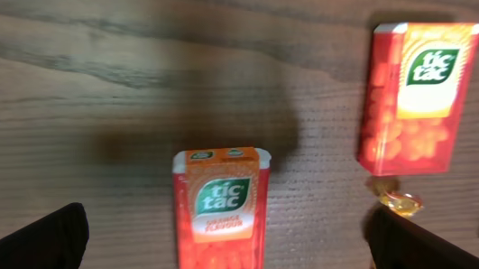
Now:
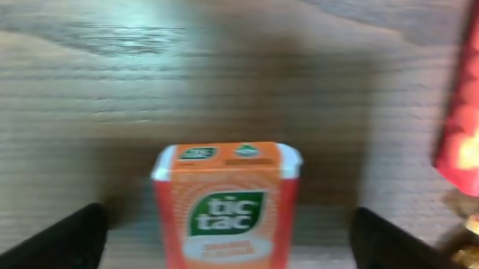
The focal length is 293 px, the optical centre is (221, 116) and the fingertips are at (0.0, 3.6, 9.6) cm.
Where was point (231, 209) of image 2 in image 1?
[226, 192]
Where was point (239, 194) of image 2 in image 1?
[232, 181]
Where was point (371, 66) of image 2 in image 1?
[312, 94]
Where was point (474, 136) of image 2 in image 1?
[377, 139]
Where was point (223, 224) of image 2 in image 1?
[221, 203]
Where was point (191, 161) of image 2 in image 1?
[199, 159]
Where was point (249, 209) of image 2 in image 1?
[238, 191]
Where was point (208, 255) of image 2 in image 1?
[210, 228]
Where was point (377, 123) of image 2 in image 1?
[319, 132]
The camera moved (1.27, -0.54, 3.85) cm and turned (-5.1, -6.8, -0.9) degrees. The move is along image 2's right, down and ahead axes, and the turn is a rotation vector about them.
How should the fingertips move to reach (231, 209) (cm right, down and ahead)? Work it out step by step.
Same point in image 1: (226, 192)
Lens distortion: small
Without the rotation = (226, 192) rotated by (5.1, 6.8, 0.9) degrees = (260, 166)
Disparity in y = 166 − 209 = -43 px
Pixels from centre = 166 − 116 = 50 px
Depth = (focal length × move down − pixels from centre × move ahead) / disparity = (293 × (-0.54) − 50 × 3.85) / (-43) = (-158.22 − 192.5) / (-43) = -350.72 / (-43) = 8.2 cm
Right of the camera = (x − centre x) × depth / focal length = (231 − 221) × 8.2 / 293 = 0.3 cm
Down from the camera = (y − centre y) × depth / focal length = (209 − 116) × 8.2 / 293 = 2.6 cm
Offset = (right, down, depth) − fingertips = (0.3, 2.6, 8.2) − (0.0, 3.6, 9.6) = (0.3, -1.0, -1.4) cm
Is that point where the fingertips would close? maybe
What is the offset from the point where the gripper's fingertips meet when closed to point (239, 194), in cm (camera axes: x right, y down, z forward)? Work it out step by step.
Same point in image 1: (232, 181)
Lens distortion: small
Without the rotation = (232, 181) rotated by (5.1, 6.8, 0.9) degrees = (266, 155)
Disparity in y = 155 − 194 = -39 px
Pixels from centre = 155 − 116 = 39 px
Depth = (focal length × move down − pixels from centre × move ahead) / disparity = (293 × (-0.54) − 39 × 3.85) / (-39) = (-158.22 − 150.15) / (-39) = -308.37 / (-39) = 7.9 cm
Right of the camera = (x − centre x) × depth / focal length = (239 − 221) × 7.9 / 293 = 0.5 cm
Down from the camera = (y − centre y) × depth / focal length = (194 − 116) × 7.9 / 293 = 2.1 cm
Offset = (right, down, depth) − fingertips = (0.5, 2.1, 7.9) − (0.0, 3.6, 9.6) = (0.5, -1.5, -1.7) cm
Is that point where the fingertips would close? no
